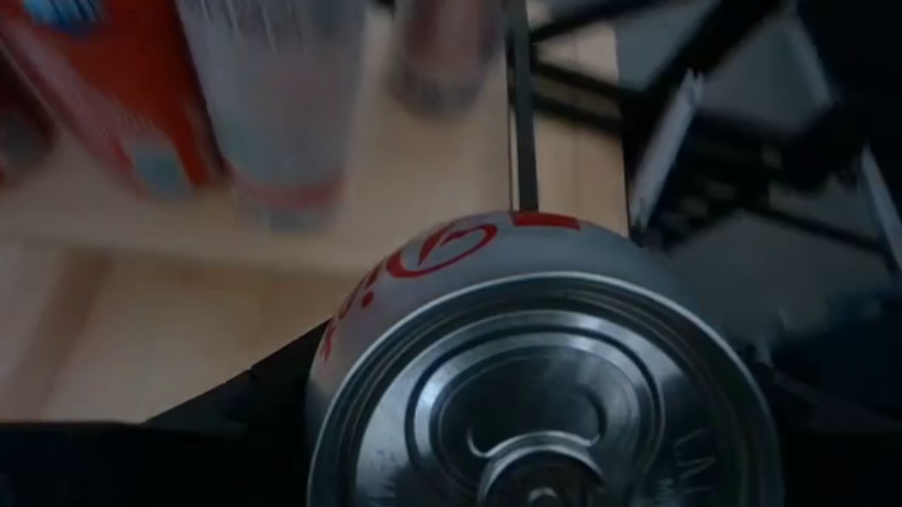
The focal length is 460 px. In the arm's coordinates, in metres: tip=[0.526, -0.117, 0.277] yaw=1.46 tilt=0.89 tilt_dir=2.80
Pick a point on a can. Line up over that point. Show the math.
Can: at (543, 368)
Spot straight below the gripper: (496, 337)
Offset right in the picture ≈ -0.007 m (as if seen from straight overhead; perspective puts the point's pixel right of the landing spot)
Offset up in the picture ≈ -0.018 m
Picture right, in the arm's axes = (cos(yaw), sin(yaw)) = (cos(1.46), sin(1.46)) = (0.111, 0.994)
Picture up, in the arm's axes = (-sin(yaw), cos(yaw)) = (-0.994, 0.111)
Move = offset right * picture right + offset up * picture up = -0.007 * (0.111, 0.994) + (-0.018) * (-0.994, 0.111) = (0.017, -0.009) m
Target = tip + move = (0.526, -0.117) + (0.017, -0.009) = (0.543, -0.126) m
Length of the move = sqrt(0.017^2 + (-0.009)^2) = 0.019 m
Lined up already (within 0.02 m)? 0.019 < 0.02, so yes
